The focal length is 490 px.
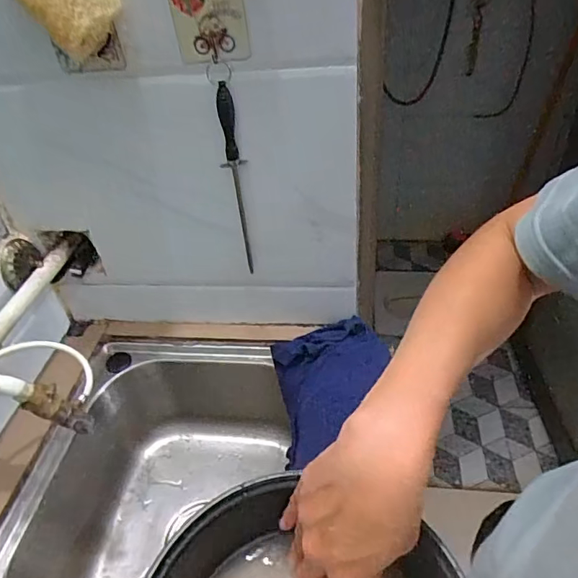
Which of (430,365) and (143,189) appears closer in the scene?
(430,365)

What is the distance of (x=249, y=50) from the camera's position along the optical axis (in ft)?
1.68

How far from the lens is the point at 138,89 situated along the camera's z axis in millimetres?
531

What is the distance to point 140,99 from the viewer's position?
53.7 centimetres

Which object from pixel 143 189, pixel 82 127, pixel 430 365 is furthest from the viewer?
pixel 143 189

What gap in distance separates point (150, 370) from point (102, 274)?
16.3cm

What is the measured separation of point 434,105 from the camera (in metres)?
0.60

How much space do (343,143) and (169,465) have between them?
57.8 centimetres

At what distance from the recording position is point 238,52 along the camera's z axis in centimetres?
50.7

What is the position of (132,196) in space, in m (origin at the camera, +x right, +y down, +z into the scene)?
(-0.206, -0.122, 0.643)

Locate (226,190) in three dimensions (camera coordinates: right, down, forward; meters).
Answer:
(-0.079, -0.124, 0.617)

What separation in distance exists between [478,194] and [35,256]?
63.2 cm

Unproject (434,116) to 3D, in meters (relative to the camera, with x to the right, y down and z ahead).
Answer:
(0.185, -0.218, 0.620)

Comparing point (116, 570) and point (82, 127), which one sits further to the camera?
point (116, 570)

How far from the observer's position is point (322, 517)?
0.950 feet

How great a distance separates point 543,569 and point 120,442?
2.234 ft

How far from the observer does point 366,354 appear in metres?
0.71

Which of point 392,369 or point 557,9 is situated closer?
point 392,369

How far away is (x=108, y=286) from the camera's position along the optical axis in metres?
0.75

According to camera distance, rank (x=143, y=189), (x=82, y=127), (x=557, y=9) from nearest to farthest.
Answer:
(x=557, y=9) < (x=82, y=127) < (x=143, y=189)

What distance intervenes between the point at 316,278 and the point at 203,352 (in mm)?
214

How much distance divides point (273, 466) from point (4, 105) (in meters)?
0.63

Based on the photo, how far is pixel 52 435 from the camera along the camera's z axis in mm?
628
